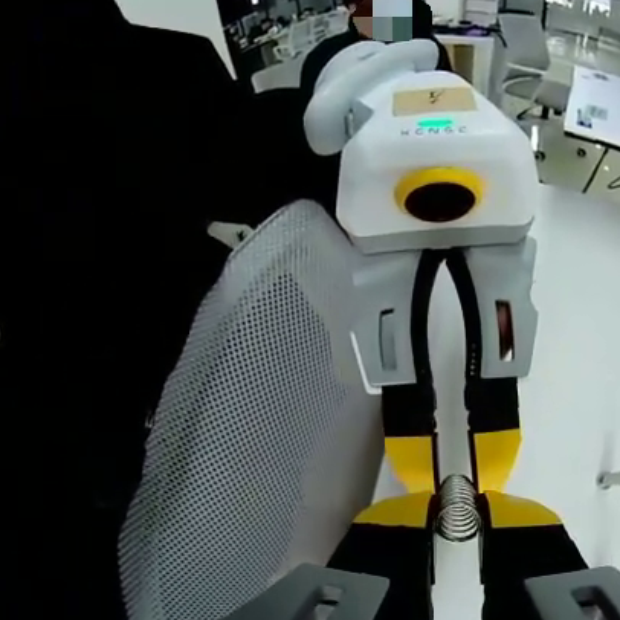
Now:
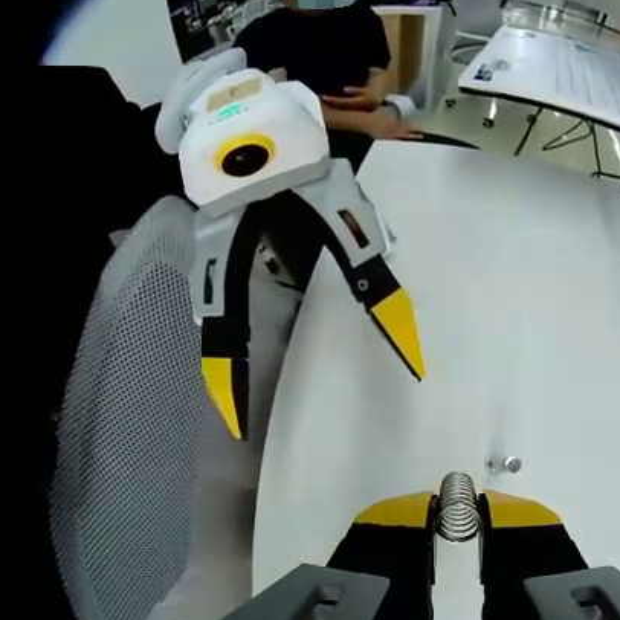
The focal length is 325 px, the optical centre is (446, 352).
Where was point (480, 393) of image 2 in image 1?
[592, 415]
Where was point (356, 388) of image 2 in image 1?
hidden
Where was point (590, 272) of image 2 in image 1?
out of view
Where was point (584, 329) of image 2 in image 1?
out of view
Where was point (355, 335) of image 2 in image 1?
hidden
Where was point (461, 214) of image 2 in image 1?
[563, 250]
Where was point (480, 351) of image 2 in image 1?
[591, 378]
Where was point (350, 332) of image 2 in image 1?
hidden
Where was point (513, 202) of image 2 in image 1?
[605, 241]
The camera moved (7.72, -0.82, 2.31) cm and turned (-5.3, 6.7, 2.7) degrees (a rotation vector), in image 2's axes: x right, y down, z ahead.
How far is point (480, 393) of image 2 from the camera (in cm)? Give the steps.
Match in image 1: (592, 415)
Lens distortion: too large to triangulate
Depth by eye ~ 27.7 cm
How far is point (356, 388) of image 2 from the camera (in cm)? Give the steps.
Match in image 1: hidden, so can't triangulate
Depth by eye ~ 27.0 cm
